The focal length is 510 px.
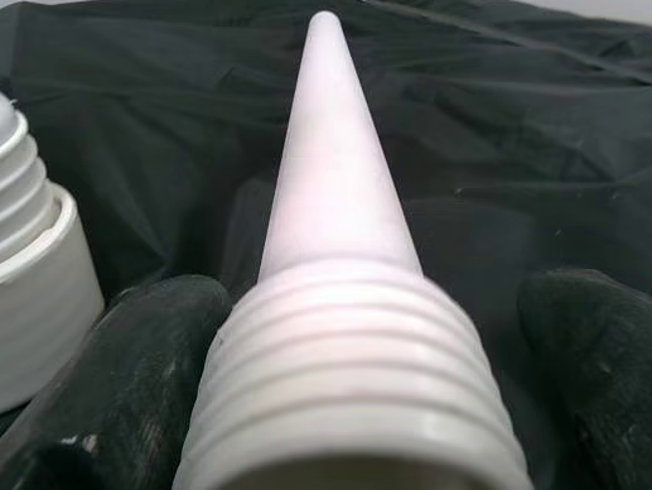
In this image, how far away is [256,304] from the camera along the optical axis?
6.5 centimetres

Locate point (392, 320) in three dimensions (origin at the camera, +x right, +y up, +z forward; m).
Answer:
(0.008, -0.009, 0.060)

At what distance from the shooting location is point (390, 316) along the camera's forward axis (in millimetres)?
60

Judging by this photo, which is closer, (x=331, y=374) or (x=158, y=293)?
(x=331, y=374)

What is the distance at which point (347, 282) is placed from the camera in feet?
0.206

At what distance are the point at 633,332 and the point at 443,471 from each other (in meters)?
0.033

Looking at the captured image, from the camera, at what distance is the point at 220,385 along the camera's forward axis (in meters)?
0.061

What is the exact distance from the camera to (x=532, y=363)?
0.107 m

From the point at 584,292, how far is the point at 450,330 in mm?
29

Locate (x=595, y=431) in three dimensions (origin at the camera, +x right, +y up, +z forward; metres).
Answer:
(0.037, -0.025, 0.068)

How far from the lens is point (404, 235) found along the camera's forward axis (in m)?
0.093

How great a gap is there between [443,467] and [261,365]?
0.92 inches

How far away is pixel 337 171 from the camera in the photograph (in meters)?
0.104

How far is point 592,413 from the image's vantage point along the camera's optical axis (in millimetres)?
69

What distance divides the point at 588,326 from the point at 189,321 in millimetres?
59

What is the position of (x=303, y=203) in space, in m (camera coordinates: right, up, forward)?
(-0.004, 0.008, 0.095)

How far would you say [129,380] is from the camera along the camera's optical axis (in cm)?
6.1
